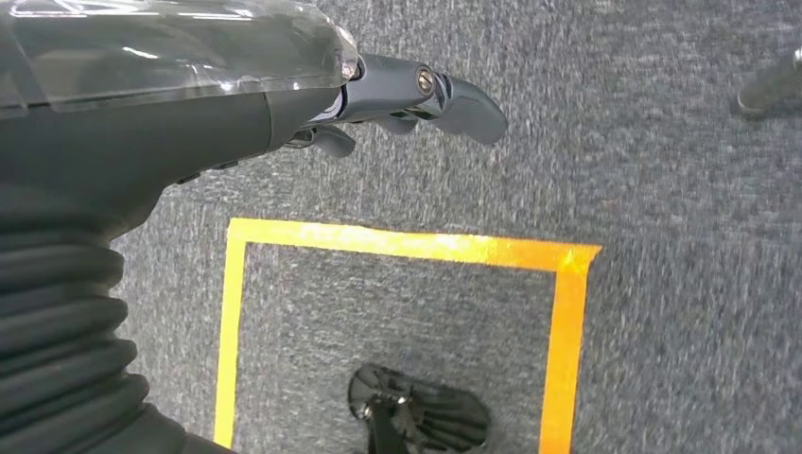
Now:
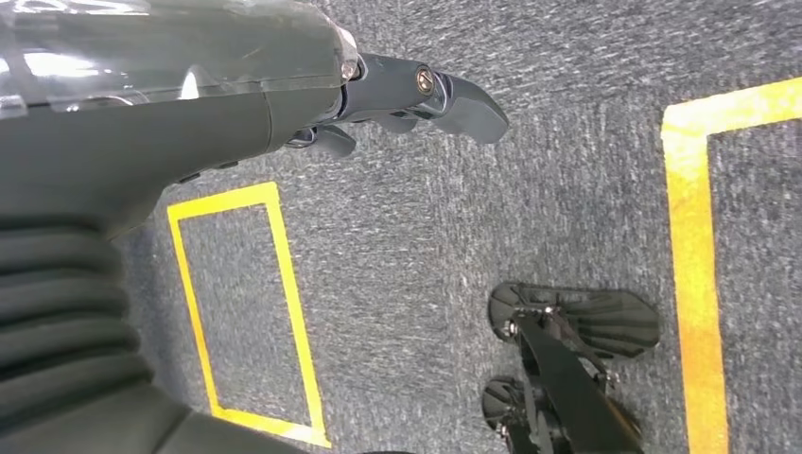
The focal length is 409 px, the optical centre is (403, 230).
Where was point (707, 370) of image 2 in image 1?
out of view
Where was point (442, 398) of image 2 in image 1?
out of view
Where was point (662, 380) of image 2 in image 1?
out of view
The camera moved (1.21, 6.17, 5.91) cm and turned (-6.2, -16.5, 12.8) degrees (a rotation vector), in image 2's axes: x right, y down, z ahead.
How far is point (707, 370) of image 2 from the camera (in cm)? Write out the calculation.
Match in image 1: out of view, so can't triangulate
Estimated depth ≈ 60.0 cm
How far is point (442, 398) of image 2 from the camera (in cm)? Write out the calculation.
Match in image 1: out of view, so can't triangulate
Estimated depth ≈ 83.6 cm
